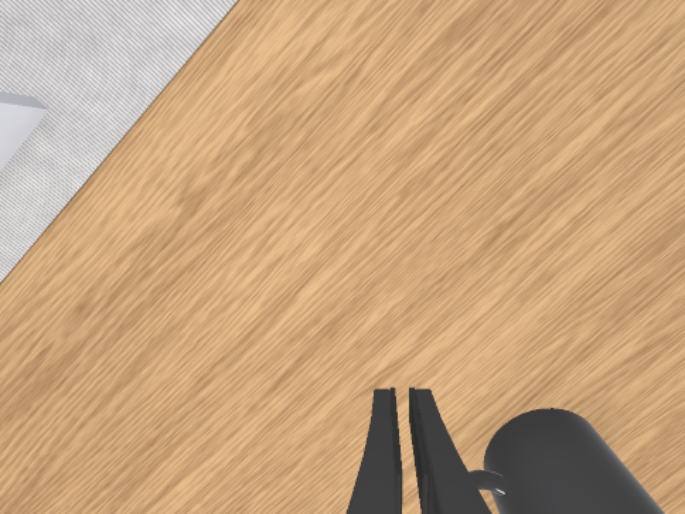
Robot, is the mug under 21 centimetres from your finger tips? yes
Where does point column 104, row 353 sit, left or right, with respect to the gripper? left
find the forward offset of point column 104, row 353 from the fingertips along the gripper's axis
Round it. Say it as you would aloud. eight centimetres
